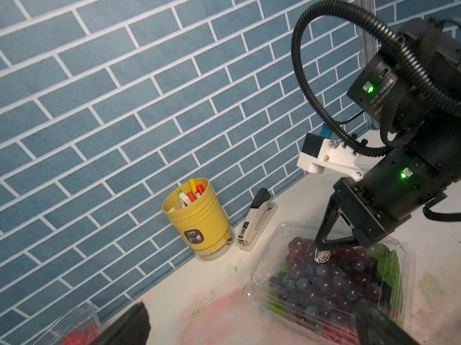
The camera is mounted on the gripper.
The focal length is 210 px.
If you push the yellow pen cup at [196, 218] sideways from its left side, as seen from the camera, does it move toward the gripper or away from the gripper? toward the gripper
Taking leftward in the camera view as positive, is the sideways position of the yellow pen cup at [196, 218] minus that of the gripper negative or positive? positive
